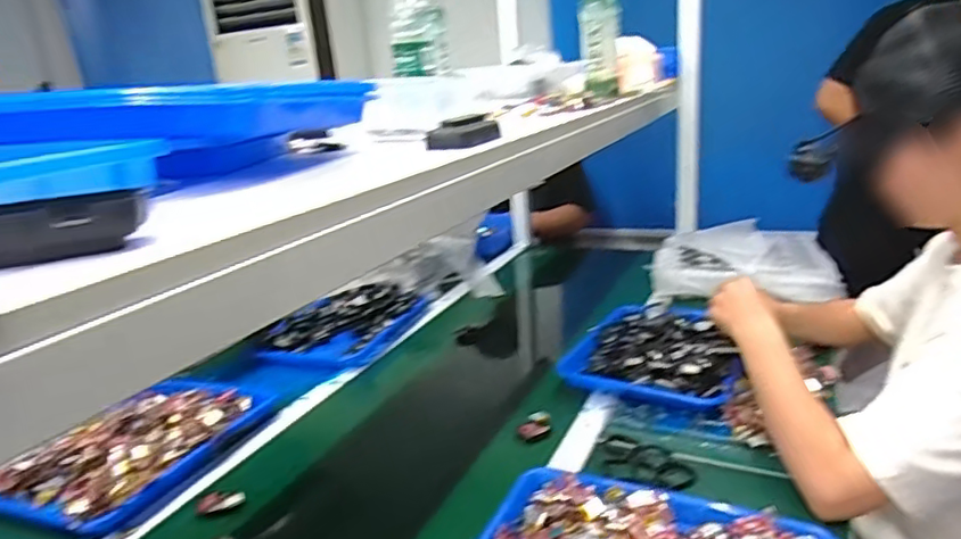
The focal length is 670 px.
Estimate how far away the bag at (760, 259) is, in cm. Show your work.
Endpoints: (650, 266), (838, 268)
True size ~ 39.5 cm
Size in the image = sqrt((838 - 650)**2 + (268 - 266)**2) = 188 px
Distance = focal length * true size / size in the image = 670 * 39.5 / 188 = 140.8 cm
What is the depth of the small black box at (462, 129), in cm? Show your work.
Endpoints: (425, 140), (498, 125)
True size ~ 7.8 cm
Size in the image = sqrt((498 - 425)**2 + (140 - 125)**2) = 75 px
Distance = focal length * true size / size in the image = 670 * 7.8 / 75 = 69.7 cm
